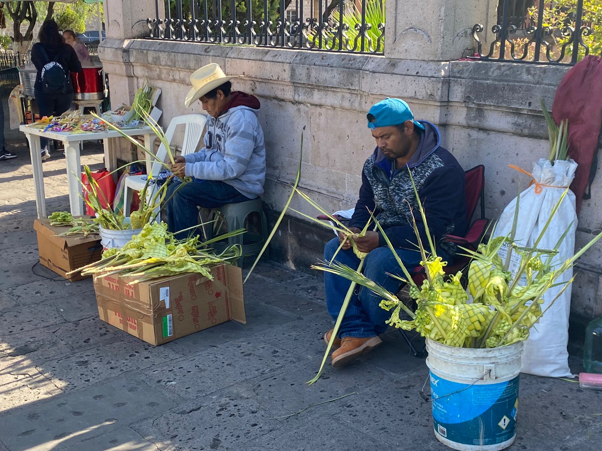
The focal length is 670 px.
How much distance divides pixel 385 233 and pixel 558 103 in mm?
1063

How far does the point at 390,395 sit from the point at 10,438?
1.75 m

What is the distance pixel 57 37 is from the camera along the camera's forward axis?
918 cm

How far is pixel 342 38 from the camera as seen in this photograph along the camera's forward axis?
15.0 feet

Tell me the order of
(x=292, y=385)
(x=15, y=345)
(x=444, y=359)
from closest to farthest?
(x=444, y=359) < (x=292, y=385) < (x=15, y=345)

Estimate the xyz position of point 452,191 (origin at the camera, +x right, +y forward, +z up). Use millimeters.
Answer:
(773, 3391, 173)

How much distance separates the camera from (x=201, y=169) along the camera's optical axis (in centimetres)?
470

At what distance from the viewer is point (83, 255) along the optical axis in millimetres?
4949

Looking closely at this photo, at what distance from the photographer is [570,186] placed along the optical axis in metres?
3.30

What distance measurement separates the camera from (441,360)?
8.55 ft

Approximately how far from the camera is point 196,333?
4.01 m

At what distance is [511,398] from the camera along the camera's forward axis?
2.61 m

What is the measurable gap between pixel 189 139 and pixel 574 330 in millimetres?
3539

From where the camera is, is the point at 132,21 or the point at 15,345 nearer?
the point at 15,345

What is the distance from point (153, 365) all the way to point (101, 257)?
1683 mm

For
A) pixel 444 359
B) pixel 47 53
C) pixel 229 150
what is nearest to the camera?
pixel 444 359

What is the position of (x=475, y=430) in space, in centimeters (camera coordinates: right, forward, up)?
(69, 262, -81)

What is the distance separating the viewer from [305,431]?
9.60ft

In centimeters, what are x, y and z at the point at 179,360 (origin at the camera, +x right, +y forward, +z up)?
(-67, 367, -74)

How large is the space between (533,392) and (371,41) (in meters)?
2.54

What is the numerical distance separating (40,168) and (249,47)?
2.40m

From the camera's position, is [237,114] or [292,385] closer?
[292,385]

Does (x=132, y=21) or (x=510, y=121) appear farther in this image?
(x=132, y=21)
